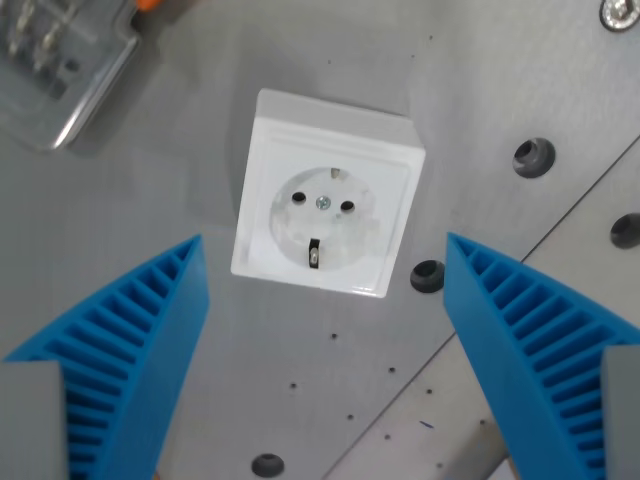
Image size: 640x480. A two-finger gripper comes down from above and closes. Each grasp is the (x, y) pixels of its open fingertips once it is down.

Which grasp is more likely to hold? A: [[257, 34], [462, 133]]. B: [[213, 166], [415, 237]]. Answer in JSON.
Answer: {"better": "B", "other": "slips"}

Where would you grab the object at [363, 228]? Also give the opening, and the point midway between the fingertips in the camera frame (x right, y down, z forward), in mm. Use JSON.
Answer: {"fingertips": [[217, 169], [421, 207]], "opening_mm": 83, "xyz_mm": [-1, -23, 241]}

